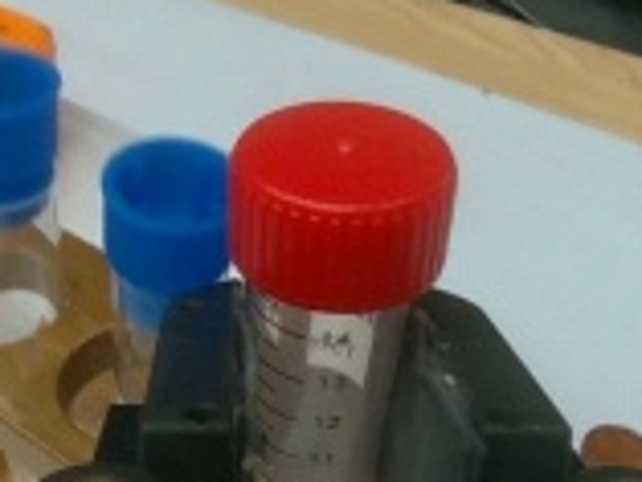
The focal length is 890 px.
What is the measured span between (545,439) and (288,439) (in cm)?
2.3

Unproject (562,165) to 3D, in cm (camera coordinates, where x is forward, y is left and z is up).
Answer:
(31.3, -8.0, 2.5)

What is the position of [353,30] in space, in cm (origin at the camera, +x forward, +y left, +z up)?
(42.3, -1.4, 9.6)

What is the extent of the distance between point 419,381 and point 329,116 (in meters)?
0.024

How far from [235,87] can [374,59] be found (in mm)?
58

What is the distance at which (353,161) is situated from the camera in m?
0.070

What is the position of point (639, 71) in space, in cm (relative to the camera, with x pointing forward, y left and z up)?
(40.5, -13.5, 7.2)

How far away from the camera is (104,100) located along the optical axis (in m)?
0.337

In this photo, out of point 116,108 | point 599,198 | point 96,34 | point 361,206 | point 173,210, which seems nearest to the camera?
point 361,206

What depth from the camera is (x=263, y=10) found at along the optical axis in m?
0.436

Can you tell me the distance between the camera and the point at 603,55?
41.5 cm

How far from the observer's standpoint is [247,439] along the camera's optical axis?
8.2cm

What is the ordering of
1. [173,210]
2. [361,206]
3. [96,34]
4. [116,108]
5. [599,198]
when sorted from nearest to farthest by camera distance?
[361,206] < [173,210] < [599,198] < [116,108] < [96,34]

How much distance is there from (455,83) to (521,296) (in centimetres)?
11.7

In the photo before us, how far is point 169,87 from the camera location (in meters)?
0.345

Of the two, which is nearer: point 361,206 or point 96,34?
point 361,206

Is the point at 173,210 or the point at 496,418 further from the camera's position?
the point at 173,210

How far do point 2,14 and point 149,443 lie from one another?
9.81 inches

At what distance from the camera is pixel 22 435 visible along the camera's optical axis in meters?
0.115

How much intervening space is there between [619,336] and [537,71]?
0.178m

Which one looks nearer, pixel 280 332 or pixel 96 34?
pixel 280 332

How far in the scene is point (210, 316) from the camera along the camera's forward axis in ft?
0.286

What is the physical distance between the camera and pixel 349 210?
0.065 metres
